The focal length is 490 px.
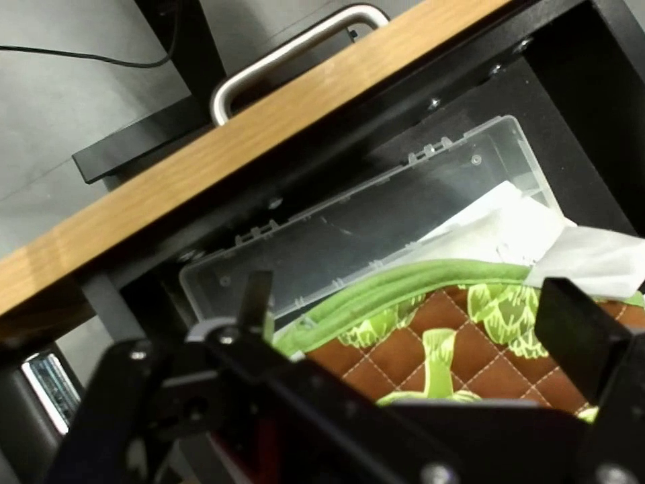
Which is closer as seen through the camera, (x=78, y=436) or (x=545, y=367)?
(x=78, y=436)

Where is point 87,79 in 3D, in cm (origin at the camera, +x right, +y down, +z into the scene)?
(-47.6, -33.0, 99.8)

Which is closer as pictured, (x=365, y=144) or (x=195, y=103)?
(x=365, y=144)

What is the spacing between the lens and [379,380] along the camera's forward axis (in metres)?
0.215

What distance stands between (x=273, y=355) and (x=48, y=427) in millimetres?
201

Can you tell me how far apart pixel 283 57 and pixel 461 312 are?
149 mm

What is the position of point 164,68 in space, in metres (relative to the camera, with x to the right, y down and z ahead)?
(-0.320, -0.352, 0.997)

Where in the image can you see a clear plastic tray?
(352, 208)

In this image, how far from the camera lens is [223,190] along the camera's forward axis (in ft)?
0.680

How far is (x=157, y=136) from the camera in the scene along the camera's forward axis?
922 millimetres

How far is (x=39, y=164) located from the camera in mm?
989

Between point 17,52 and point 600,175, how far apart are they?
3.644 ft

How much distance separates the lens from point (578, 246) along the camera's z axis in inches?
7.94

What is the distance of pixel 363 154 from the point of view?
261mm

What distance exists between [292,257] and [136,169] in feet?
2.681

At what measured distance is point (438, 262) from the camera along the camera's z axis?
0.744 feet

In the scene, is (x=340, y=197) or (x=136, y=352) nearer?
(x=136, y=352)

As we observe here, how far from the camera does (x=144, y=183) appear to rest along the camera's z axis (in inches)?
7.54
